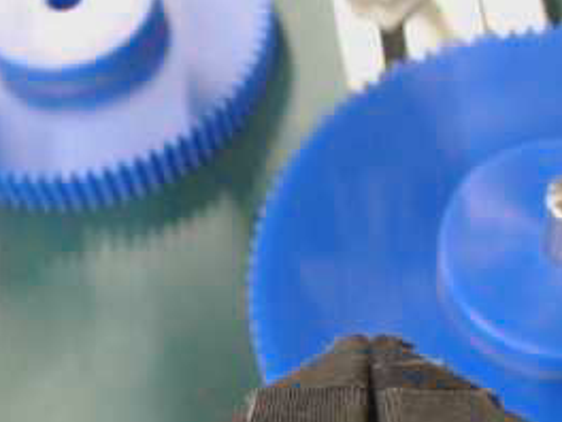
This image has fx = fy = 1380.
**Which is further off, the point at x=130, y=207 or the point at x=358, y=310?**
The point at x=130, y=207.

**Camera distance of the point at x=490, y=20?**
40.7 centimetres.

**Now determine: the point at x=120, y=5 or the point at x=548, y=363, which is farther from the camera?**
The point at x=120, y=5.

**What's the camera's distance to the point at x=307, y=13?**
44.0 centimetres.

